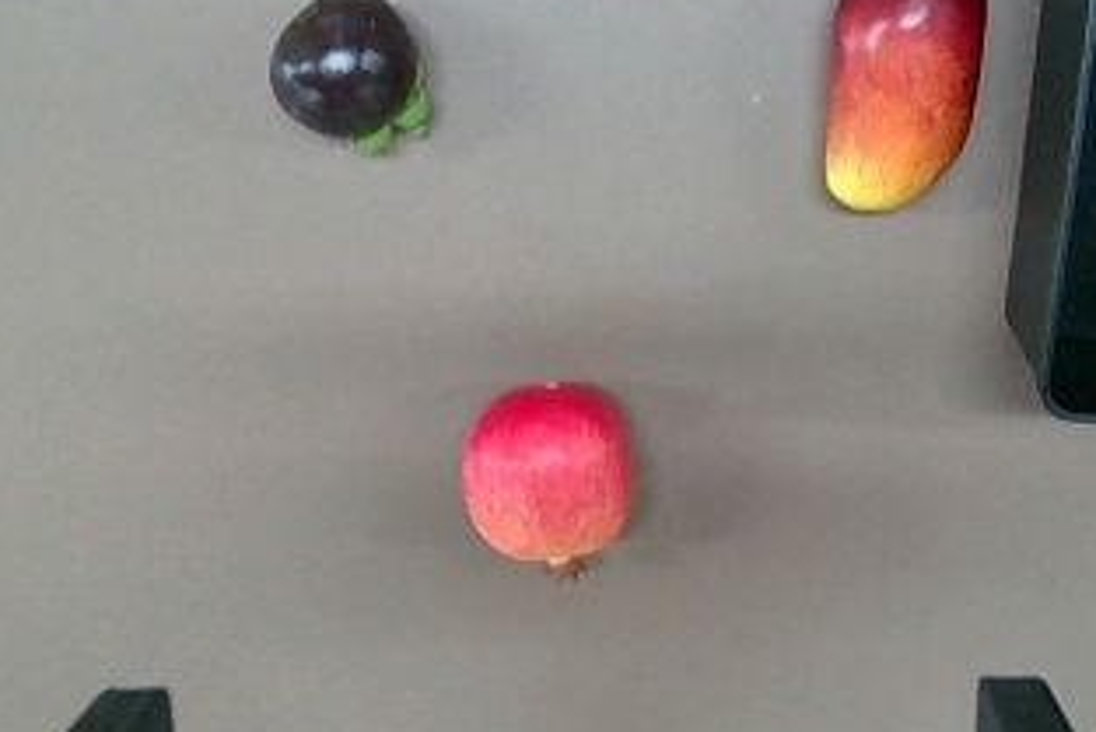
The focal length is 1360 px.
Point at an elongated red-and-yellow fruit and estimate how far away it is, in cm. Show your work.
Pixel: (912, 8)
Edge pixels: (830, 61), (977, 75)
Span in pixels = √((977 - 830)² + (75 - 61)²) = 148 px
Physical span ≈ 6.0 cm
Distance = focal length · physical span / span in pixels = 1360 · 6.0 / 148 = 55.1 cm
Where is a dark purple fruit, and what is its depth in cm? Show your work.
Pixel: (344, 64)
Edge pixels: (271, 70), (421, 70)
Span in pixels = 421 - 271 = 150 px
Physical span ≈ 6.1 cm
Distance = focal length · physical span / span in pixels = 1360 · 6.1 / 150 = 55.3 cm
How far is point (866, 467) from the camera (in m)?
0.636
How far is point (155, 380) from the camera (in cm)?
63.0
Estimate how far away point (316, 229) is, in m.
0.618
